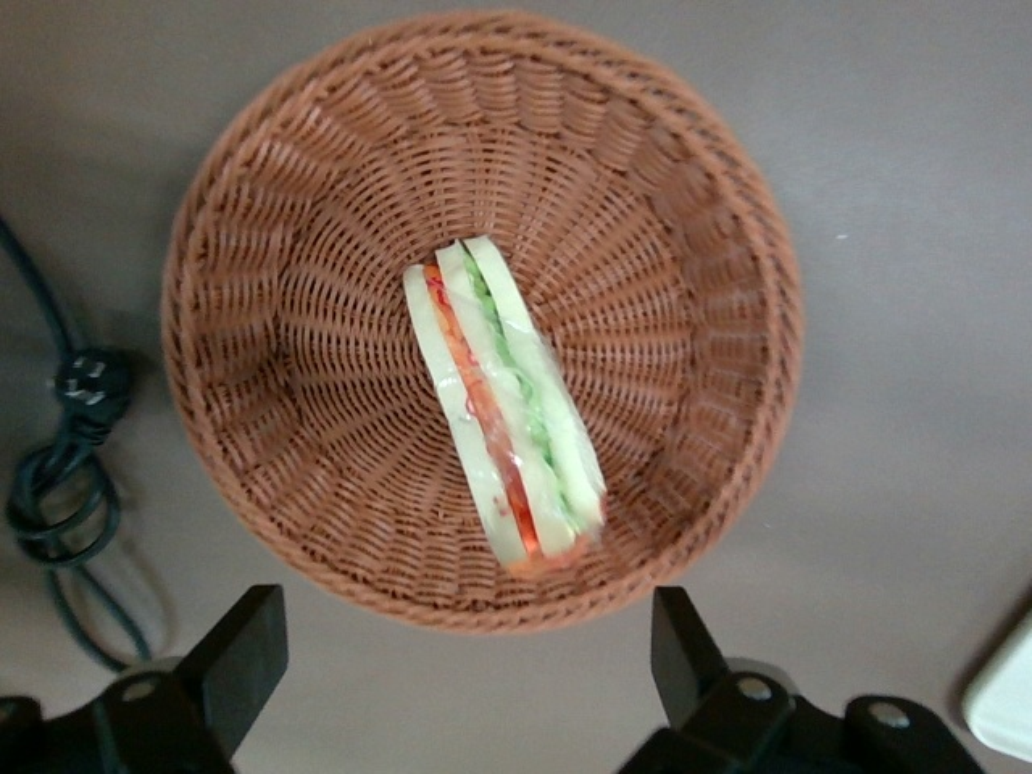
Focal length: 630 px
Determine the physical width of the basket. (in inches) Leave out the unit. 11.3
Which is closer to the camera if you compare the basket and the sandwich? sandwich
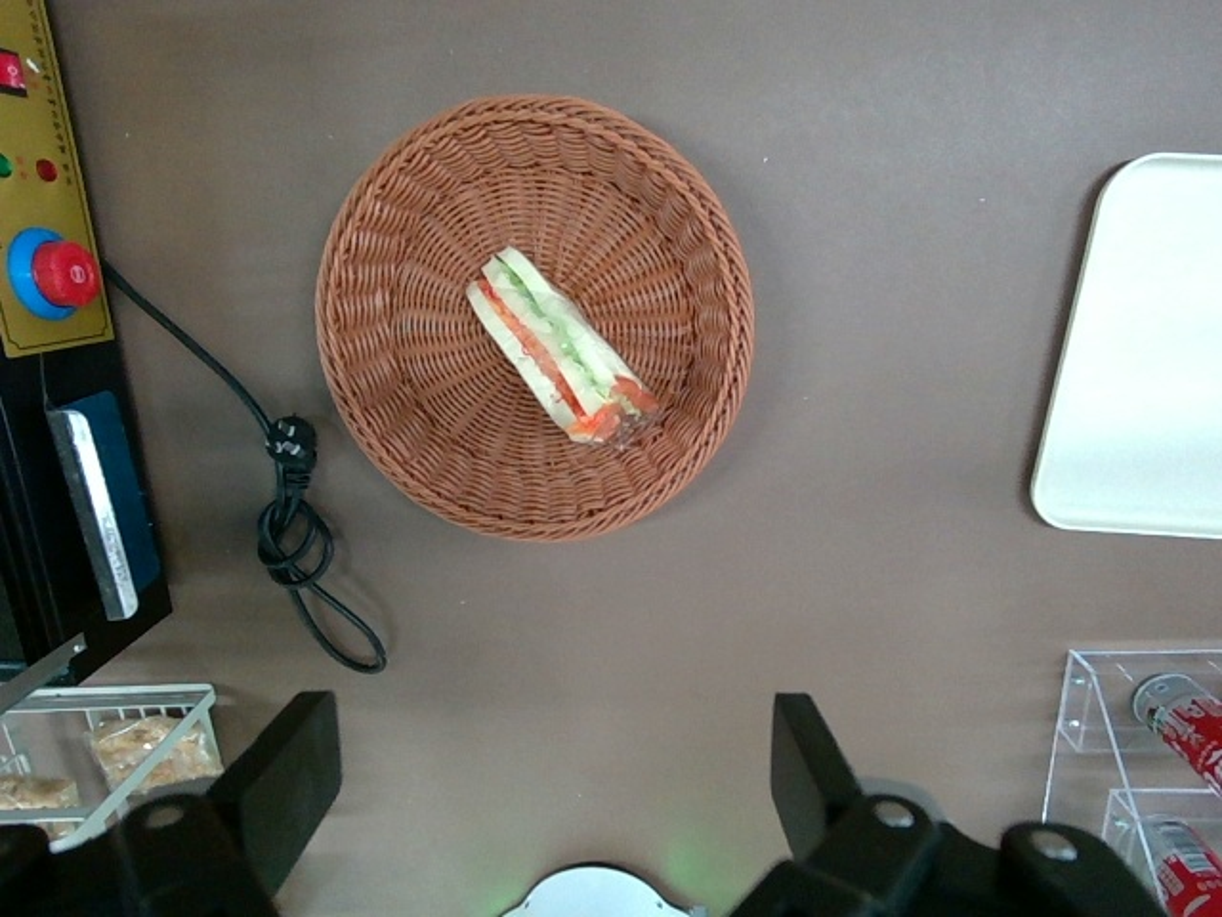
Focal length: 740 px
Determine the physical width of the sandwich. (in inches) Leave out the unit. 2.1
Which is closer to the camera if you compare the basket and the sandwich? sandwich
